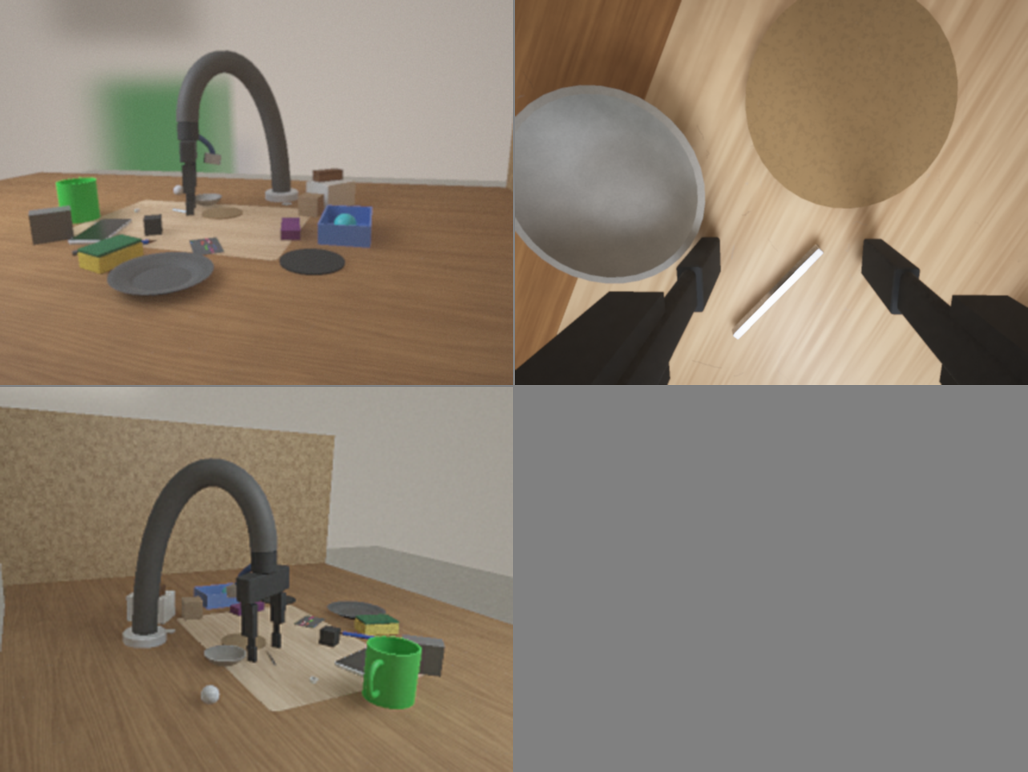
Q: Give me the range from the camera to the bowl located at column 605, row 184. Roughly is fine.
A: 4 in
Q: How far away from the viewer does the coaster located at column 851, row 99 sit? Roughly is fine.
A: 4 in
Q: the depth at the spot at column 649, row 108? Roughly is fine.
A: 3 in
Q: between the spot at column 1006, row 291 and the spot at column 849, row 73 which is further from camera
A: the spot at column 1006, row 291
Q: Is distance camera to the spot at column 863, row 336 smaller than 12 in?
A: yes
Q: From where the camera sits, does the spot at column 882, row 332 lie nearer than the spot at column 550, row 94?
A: no
